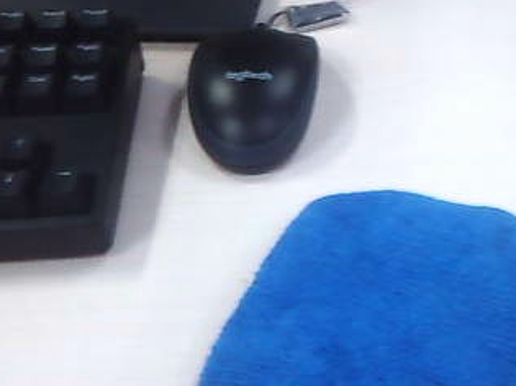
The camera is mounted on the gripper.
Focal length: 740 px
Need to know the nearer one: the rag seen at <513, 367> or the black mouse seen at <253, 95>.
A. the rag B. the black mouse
A
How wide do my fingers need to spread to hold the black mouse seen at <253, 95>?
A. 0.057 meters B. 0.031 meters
A
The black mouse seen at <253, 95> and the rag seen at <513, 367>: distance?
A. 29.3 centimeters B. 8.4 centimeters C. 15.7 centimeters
C
